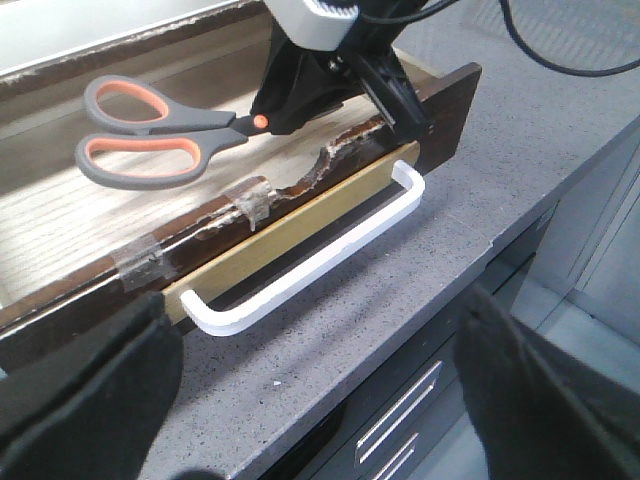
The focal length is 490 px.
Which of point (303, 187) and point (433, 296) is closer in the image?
point (303, 187)

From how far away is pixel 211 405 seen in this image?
1.166ft

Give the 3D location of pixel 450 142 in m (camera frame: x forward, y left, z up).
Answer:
(0.357, -0.094, 0.055)

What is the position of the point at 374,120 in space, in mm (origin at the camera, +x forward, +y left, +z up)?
(286, -31, 57)

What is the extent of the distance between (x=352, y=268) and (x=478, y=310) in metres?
0.337

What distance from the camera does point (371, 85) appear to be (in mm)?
276

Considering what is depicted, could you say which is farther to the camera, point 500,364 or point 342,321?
point 342,321

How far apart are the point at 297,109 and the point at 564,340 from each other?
108.9 centimetres

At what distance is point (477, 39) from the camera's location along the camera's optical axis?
744 millimetres

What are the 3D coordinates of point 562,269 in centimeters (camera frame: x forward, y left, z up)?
(109.9, -53.8, -11.5)

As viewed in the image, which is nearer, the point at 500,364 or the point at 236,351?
the point at 500,364

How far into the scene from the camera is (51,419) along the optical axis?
7.3cm

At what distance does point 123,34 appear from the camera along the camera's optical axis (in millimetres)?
309

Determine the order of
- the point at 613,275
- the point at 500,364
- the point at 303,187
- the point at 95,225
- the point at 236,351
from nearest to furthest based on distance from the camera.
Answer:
1. the point at 500,364
2. the point at 303,187
3. the point at 95,225
4. the point at 236,351
5. the point at 613,275

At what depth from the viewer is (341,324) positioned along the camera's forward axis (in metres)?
0.400

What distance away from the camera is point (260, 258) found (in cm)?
26.2

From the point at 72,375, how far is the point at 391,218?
0.224 m

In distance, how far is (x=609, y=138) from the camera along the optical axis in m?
0.567

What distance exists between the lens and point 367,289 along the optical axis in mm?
425

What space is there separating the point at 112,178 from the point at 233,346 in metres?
0.178

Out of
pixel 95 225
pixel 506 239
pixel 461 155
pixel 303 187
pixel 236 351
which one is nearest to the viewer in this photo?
pixel 303 187

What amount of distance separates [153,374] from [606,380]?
83 millimetres

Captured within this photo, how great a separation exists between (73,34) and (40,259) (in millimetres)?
135
